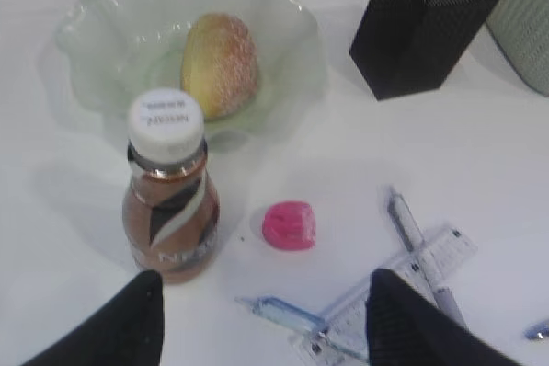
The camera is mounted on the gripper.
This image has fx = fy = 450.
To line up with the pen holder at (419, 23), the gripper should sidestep right.
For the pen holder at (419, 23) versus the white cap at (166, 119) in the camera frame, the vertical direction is up.
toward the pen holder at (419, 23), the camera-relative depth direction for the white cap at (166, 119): farther
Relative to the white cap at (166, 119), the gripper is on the right.
